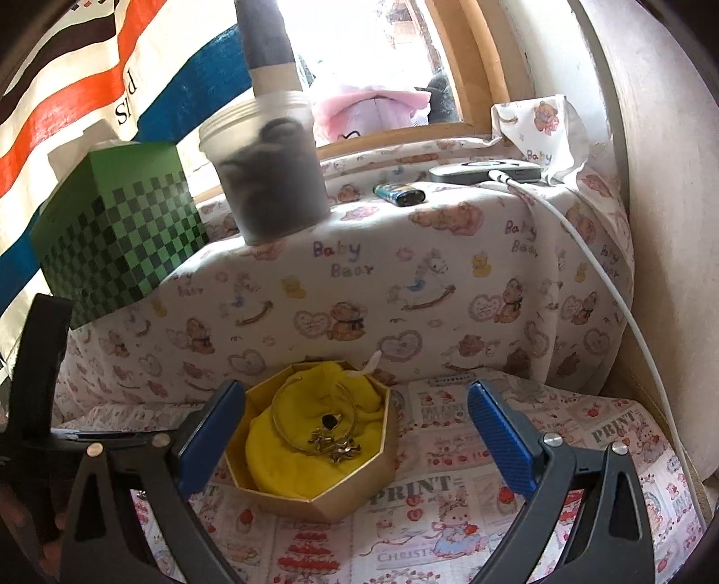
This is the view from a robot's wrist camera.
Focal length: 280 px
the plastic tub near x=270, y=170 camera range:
6.6 in.
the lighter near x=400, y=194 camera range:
7.0 in.
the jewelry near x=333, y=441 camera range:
6.8 in.
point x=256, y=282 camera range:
7.4 in.
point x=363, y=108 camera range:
11.4 in.
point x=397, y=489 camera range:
5.6 in.
